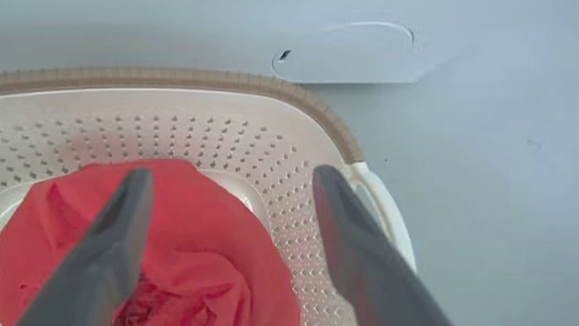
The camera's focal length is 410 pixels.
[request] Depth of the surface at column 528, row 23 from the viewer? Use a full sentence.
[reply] The range from the camera to the surface at column 528, row 23 is 0.559 m.
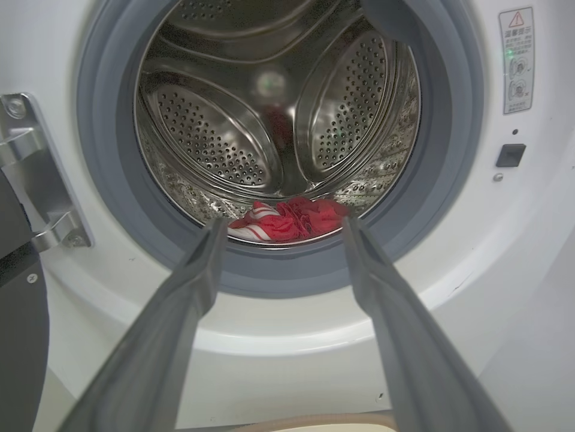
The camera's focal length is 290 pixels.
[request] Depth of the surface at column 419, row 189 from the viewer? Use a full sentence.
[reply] The range from the camera to the surface at column 419, row 189 is 0.308 m.
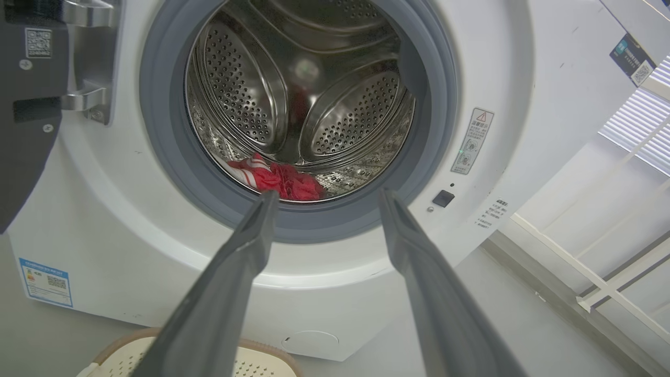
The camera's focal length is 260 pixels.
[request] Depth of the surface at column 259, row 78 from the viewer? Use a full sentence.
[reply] The range from the camera to the surface at column 259, row 78 is 0.621 m.
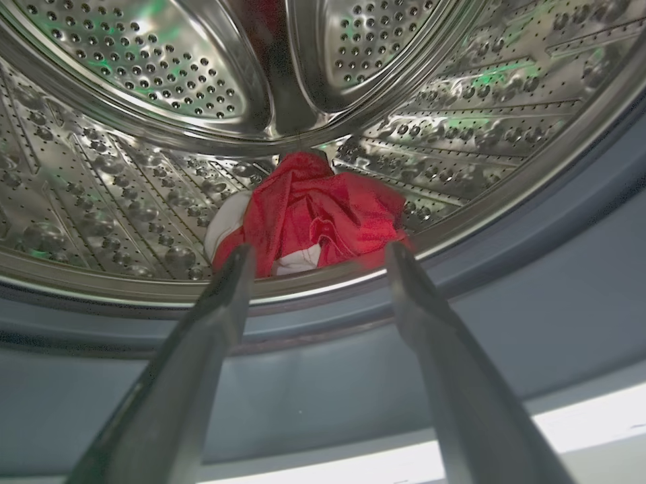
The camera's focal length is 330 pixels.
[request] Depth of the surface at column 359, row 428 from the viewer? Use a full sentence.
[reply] The range from the camera to the surface at column 359, row 428 is 0.163 m.
